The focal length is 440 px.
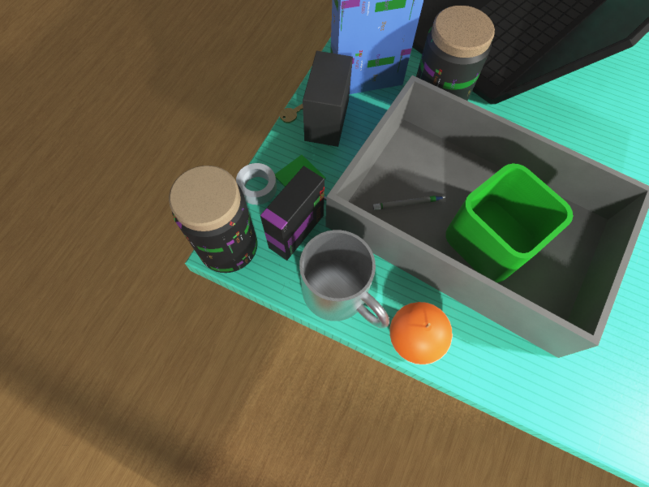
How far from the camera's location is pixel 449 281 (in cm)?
47.9

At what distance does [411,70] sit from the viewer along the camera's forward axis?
644 mm

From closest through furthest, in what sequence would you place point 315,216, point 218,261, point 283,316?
point 218,261, point 315,216, point 283,316

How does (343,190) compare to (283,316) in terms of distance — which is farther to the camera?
(283,316)

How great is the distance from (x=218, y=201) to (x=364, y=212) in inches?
5.99

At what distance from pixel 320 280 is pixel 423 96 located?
0.26m

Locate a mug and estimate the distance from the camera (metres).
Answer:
(339, 277), 0.514 metres

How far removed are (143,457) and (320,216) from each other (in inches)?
36.20

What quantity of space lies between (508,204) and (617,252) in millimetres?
125

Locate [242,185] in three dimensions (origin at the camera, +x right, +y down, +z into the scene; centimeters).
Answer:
(-10.0, -7.1, 54.3)

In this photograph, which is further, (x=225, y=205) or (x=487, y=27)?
(x=487, y=27)

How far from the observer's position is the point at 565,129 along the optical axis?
0.61 m

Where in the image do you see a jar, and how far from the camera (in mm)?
[214, 217], 404 mm

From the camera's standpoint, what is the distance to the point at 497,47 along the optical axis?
647 mm

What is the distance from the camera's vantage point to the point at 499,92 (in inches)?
24.20

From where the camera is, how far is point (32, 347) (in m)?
1.21

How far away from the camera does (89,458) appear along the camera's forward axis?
1.10 m

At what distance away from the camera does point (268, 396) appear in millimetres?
1167

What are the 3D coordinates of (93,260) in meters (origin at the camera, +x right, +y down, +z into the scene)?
(-0.682, 0.052, 1.308)
